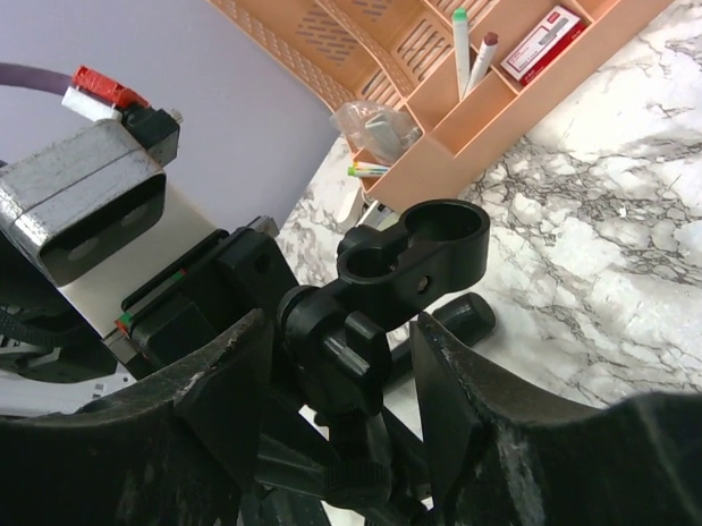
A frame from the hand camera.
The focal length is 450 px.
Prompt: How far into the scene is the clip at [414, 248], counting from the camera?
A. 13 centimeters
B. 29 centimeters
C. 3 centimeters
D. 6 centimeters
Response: A. 13 centimeters

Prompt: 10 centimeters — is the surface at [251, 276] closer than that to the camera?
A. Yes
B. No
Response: B. No

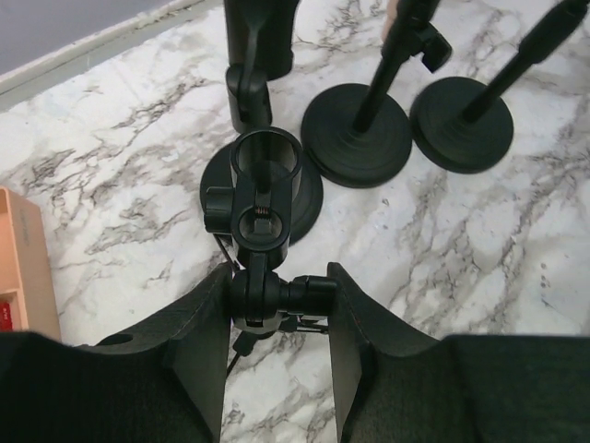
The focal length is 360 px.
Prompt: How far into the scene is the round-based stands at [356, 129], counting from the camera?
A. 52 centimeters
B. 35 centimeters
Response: B. 35 centimeters

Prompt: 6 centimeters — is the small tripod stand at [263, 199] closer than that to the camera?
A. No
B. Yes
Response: A. No

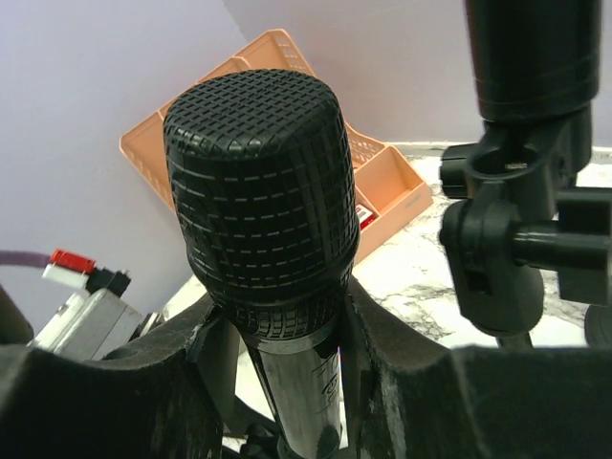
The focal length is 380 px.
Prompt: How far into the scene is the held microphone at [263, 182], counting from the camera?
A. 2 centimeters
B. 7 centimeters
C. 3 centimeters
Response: B. 7 centimeters

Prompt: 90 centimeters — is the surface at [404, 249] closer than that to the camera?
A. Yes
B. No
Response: A. Yes

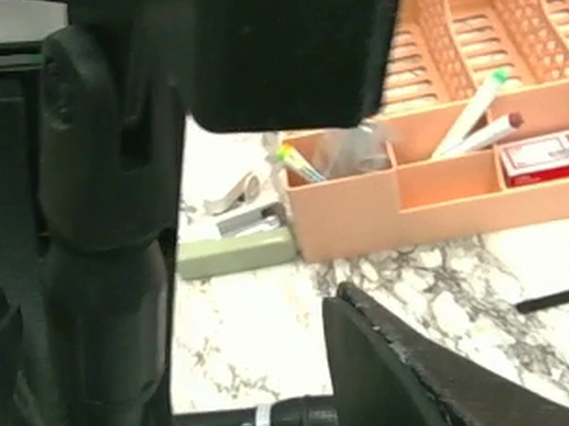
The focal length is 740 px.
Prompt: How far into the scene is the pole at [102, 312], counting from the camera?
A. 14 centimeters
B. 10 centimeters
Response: A. 14 centimeters

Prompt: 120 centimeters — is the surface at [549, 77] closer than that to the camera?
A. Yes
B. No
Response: A. Yes

